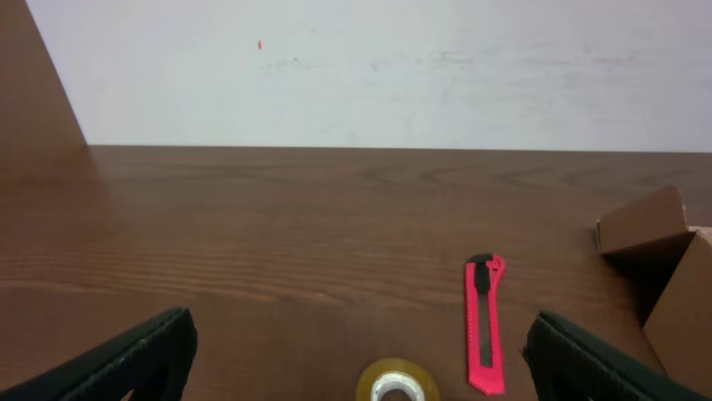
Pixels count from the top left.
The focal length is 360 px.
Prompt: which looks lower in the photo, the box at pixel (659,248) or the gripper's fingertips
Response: the gripper's fingertips

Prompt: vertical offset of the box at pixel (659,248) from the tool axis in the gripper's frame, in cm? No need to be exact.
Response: 9 cm down

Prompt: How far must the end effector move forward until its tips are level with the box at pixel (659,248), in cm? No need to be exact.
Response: 17 cm

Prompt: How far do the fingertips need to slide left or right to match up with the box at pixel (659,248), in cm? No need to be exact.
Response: 24 cm to the right

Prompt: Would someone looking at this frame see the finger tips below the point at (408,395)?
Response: no

